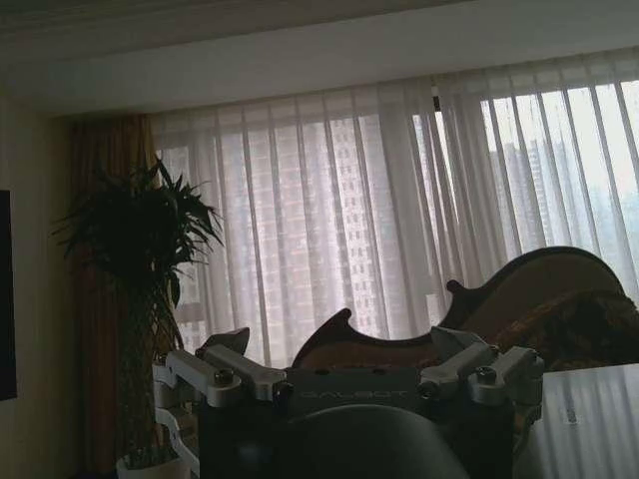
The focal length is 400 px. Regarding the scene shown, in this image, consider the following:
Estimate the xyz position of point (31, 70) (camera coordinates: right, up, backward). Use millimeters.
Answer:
(-1434, 861, -1931)

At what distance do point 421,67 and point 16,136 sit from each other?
2376 millimetres

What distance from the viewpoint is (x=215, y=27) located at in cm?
184.3

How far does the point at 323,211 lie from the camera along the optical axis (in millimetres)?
2622

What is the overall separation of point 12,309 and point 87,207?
0.569m

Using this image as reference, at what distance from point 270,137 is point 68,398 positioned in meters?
2.073

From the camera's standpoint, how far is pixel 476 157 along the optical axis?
8.673 ft

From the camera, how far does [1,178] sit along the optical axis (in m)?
2.028

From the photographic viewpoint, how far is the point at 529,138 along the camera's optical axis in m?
2.635

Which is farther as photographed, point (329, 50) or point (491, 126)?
point (491, 126)

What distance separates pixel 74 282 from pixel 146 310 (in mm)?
940

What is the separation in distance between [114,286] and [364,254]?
1.585 metres

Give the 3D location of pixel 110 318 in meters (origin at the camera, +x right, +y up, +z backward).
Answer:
(-1.309, -0.466, -2.430)

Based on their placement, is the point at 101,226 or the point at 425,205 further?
the point at 425,205

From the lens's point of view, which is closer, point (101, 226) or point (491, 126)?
point (101, 226)

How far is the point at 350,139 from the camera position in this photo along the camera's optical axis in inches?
105.03

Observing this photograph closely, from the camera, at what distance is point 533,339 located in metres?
1.646

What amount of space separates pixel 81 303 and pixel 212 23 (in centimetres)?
183.7

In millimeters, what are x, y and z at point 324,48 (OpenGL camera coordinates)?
(22, 1030, -2058)

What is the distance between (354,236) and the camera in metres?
2.596

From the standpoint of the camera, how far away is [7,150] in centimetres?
208.7
